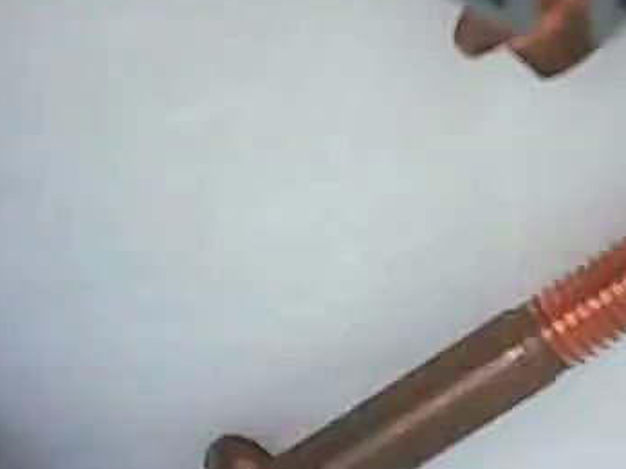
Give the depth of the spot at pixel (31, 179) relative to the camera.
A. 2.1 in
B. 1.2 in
A. 2.1 in
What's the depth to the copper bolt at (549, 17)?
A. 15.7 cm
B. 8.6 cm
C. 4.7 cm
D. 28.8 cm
C. 4.7 cm
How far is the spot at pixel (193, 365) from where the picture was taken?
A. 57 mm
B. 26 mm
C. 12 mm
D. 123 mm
A. 57 mm
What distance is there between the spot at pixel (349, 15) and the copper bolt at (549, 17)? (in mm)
12 mm
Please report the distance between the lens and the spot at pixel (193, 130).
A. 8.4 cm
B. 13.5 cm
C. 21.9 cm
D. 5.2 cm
D. 5.2 cm
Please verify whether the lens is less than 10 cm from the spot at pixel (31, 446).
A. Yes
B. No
A. Yes
